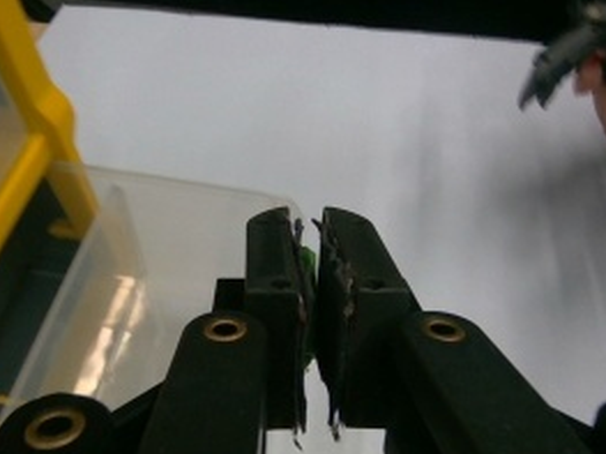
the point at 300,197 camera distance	33 centimeters
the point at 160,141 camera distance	35 centimeters
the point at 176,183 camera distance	20 centimeters
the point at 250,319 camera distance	7 centimeters
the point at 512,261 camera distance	31 centimeters
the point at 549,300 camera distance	30 centimeters
